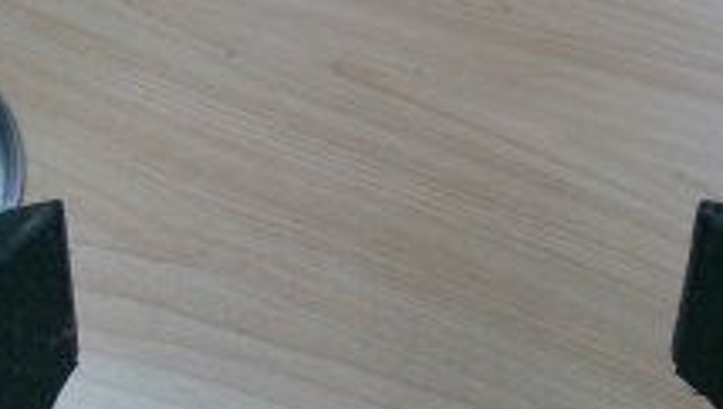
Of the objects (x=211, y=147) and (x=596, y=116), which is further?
(x=596, y=116)

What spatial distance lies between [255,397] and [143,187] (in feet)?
0.24

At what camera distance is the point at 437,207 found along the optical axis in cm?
22.3

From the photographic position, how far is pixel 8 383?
0.08 m

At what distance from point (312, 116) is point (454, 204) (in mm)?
55

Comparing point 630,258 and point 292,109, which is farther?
point 292,109

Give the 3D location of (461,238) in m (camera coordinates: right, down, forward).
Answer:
(0.029, 0.010, 0.218)

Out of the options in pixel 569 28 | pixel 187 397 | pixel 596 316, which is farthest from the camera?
pixel 569 28

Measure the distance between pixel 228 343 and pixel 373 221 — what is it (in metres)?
0.06

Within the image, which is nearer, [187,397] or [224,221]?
[187,397]

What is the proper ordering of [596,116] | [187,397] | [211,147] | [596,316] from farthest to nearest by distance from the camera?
[596,116] > [211,147] > [596,316] > [187,397]

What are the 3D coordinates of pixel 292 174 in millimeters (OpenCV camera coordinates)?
(-22, -9, 226)

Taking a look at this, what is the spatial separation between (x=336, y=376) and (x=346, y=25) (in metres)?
0.14

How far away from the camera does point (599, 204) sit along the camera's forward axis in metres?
0.23

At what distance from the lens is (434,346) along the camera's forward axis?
0.646 feet

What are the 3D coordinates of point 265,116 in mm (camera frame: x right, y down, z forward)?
(-32, -29, 238)

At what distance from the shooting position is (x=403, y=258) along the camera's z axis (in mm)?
212

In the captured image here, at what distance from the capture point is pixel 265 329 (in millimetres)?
195

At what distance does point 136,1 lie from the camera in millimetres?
265

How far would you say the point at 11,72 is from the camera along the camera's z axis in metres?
0.24

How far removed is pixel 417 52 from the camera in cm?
26.2

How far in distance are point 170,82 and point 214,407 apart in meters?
0.11
